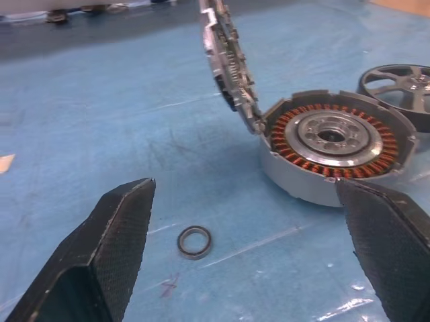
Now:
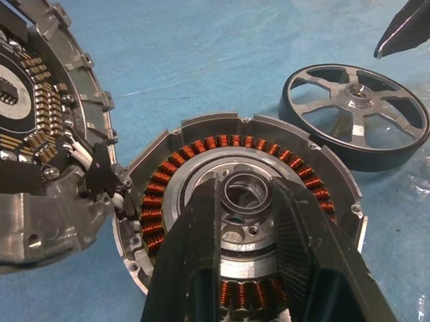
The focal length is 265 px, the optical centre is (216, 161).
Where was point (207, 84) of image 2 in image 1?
[298, 84]
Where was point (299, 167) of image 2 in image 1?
[372, 120]
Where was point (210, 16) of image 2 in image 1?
[295, 39]
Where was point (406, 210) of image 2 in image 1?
out of view
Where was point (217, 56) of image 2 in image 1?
[303, 66]
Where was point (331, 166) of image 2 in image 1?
[395, 117]
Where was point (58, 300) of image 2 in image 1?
[221, 186]
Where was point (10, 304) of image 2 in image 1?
[195, 186]
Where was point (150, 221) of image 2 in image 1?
[278, 141]
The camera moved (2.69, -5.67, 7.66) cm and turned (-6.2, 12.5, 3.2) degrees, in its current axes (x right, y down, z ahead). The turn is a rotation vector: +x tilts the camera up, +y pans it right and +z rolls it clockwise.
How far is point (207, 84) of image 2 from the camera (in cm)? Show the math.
Same point in image 1: (298, 84)
Lens distortion: small
Corrected for the turn = (298, 84) rotated by (6.2, -12.5, -3.2) degrees = (235, 53)
Shift in y = 53 - 84 = -31 px
Pixels from centre = 53 - 161 = -108 px
Depth = (focal length · move down - pixels from centre · move ahead) / shift = (265 · (-5.67) - (-108) · 7.66) / (-31) = (-1502.55 - (-827.28)) / (-31) = -675.27 / (-31) = 21.8 cm
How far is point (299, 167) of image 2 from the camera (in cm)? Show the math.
Same point in image 1: (372, 120)
Lens distortion: small
Corrected for the turn = (372, 120) rotated by (6.2, -12.5, -3.2) degrees = (302, 89)
Shift in y = 89 - 167 = -78 px
Pixels from centre = 89 - 161 = -72 px
Depth = (focal length · move down - pixels from centre · move ahead) / shift = (265 · (-5.67) - (-72) · 7.66) / (-78) = (-1502.55 - (-551.52)) / (-78) = -951.03 / (-78) = 12.2 cm
